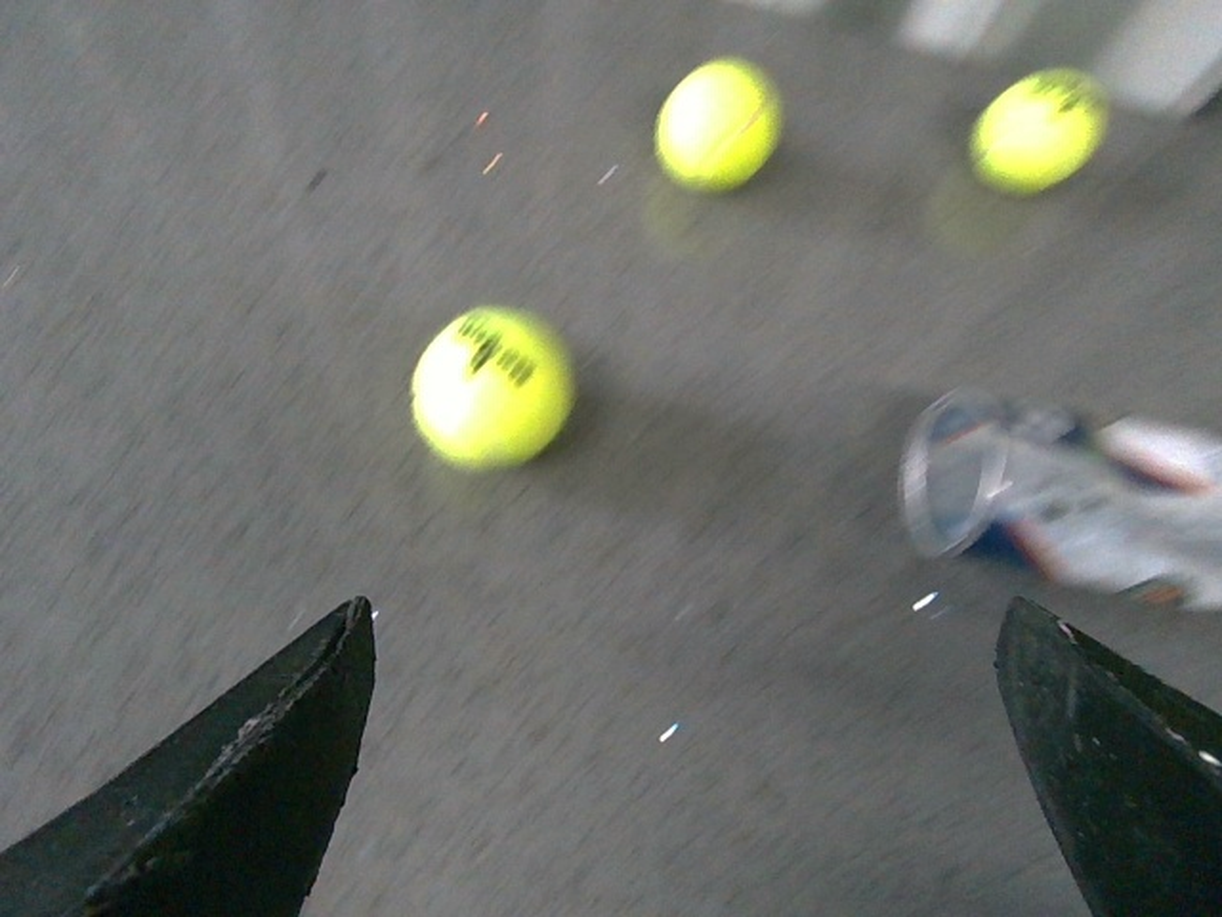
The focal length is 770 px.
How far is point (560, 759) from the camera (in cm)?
30.8
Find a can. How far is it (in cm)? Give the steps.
Location: (1070, 499)
Edge pixels: (1052, 580), (1083, 419)
Span in the image = sqrt((1083 - 1052)^2 + (580 - 419)^2) = 164 px
Real span: about 7.5 cm
Depth = focal length * real span / span in the image = 770 * 7.5 / 164 = 35.2 cm
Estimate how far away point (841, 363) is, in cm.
42.4
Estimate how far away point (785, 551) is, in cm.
36.4
